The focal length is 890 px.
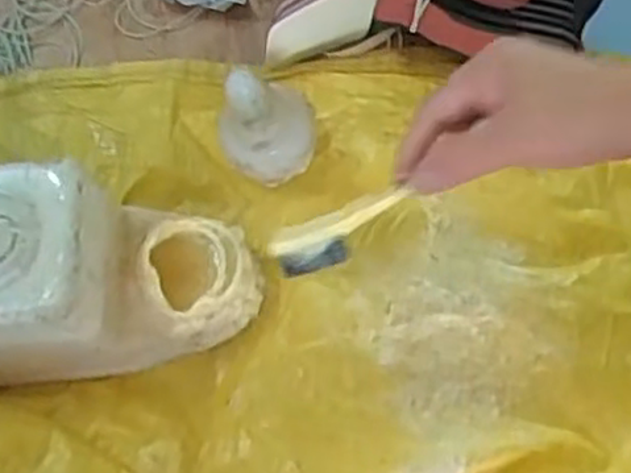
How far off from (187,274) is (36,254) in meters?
0.11

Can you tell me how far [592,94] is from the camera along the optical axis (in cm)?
41.3

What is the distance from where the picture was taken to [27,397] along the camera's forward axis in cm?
60.4

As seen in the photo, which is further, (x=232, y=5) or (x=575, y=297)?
(x=232, y=5)

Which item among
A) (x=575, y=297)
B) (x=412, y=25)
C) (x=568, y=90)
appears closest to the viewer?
(x=568, y=90)

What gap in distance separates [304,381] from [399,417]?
65 millimetres

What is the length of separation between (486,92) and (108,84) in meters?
0.35

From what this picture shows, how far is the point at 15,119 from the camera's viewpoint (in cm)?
67.8

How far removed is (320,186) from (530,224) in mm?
152

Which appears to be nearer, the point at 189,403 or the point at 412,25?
the point at 189,403

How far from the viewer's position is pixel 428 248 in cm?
62.6

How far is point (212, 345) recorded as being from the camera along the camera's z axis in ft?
2.00

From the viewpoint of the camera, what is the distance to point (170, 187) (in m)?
0.65

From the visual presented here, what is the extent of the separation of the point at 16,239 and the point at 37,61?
253 mm

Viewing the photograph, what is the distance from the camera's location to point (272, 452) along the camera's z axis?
56.0 centimetres

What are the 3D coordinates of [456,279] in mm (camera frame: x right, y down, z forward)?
(95, 29, 600)

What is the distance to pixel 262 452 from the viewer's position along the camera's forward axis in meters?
0.56

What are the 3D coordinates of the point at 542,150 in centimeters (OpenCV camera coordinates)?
(11.0, -4.1, 42.7)

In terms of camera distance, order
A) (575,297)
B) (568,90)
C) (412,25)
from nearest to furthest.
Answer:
(568,90) < (575,297) < (412,25)

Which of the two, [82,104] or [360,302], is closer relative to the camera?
[360,302]

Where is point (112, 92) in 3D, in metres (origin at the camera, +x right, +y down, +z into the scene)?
(-0.154, -0.109, 0.677)

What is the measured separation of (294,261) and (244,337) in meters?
0.13

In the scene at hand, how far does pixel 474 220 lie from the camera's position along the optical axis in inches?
24.64
